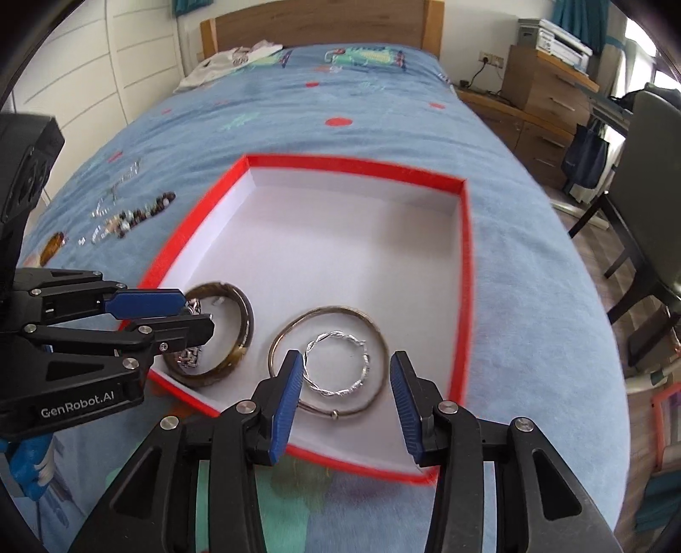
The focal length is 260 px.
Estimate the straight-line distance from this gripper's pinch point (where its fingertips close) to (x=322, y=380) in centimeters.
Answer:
2.5

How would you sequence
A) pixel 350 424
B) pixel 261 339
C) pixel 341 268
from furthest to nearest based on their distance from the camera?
pixel 341 268 > pixel 261 339 > pixel 350 424

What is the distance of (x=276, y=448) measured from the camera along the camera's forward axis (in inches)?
2.64

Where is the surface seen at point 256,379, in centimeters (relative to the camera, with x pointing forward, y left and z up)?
(14.4, 5.4, -5.3)

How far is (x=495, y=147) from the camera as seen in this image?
359 millimetres

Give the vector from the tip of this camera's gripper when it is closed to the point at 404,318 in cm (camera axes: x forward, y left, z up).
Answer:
(3.1, -3.5, 1.9)

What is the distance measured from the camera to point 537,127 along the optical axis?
97.1 centimetres

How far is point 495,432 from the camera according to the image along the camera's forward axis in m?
0.07

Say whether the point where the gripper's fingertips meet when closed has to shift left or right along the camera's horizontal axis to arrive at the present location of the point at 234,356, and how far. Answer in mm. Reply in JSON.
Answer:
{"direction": "left", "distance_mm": 69}

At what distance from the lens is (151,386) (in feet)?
0.44

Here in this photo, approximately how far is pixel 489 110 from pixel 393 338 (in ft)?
4.93

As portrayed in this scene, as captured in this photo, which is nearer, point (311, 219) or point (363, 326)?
point (363, 326)

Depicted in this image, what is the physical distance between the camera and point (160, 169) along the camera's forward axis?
294 mm

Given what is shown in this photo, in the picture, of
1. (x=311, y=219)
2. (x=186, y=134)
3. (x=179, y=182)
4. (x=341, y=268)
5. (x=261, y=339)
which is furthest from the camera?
(x=186, y=134)

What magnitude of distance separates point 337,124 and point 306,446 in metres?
0.41

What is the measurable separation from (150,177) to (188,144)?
0.10 metres

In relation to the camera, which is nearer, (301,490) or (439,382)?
(301,490)

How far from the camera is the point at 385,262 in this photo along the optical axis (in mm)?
185

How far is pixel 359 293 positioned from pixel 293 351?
0.07 meters

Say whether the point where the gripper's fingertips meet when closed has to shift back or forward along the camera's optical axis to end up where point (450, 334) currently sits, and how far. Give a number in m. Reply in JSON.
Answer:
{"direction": "forward", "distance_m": 0.020}

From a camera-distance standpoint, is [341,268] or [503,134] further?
[503,134]

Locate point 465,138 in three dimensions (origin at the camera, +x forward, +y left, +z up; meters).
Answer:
(0.350, -0.197, 0.252)

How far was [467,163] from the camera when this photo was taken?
0.28 metres

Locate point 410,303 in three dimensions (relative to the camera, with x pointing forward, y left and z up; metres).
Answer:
(0.165, -0.041, -0.009)

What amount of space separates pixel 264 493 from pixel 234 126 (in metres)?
0.51

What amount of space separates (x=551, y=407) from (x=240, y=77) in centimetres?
135.0

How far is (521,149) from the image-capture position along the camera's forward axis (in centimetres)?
112.0
